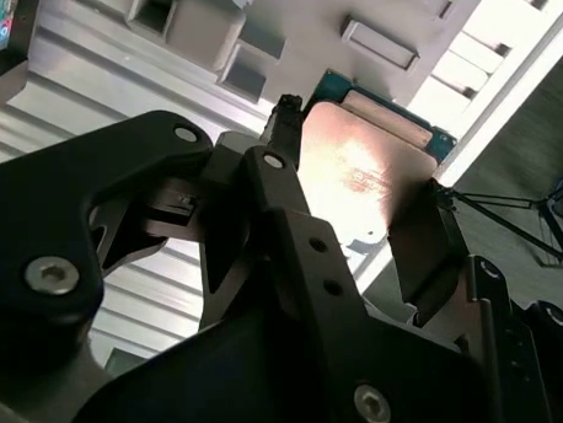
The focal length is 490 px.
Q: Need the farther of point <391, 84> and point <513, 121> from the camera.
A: point <513, 121>
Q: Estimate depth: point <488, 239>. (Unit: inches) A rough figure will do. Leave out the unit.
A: 59
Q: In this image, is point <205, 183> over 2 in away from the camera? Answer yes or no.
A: yes
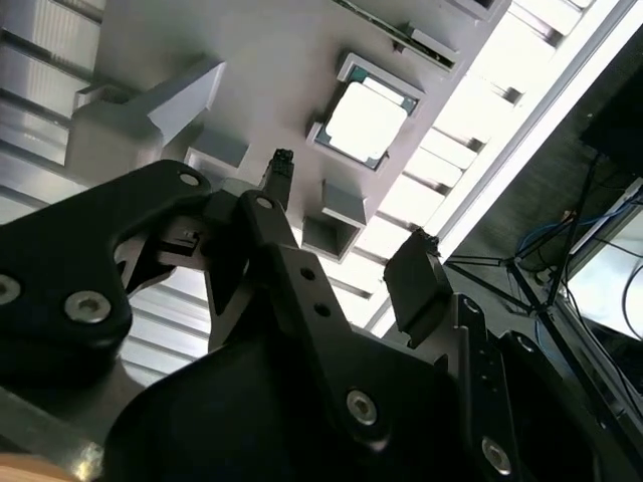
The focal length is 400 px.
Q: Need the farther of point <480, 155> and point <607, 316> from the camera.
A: point <607, 316>
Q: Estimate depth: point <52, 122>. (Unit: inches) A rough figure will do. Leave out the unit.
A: 11
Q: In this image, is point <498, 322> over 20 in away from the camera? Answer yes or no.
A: yes
